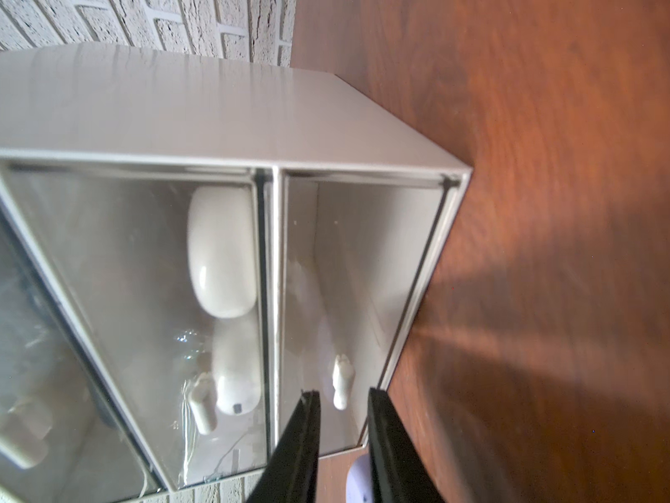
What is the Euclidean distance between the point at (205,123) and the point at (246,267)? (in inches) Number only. 1.4
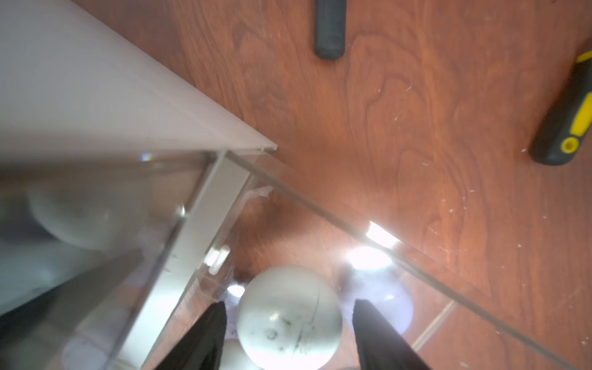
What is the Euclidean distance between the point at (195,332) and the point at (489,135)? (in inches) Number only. 7.6
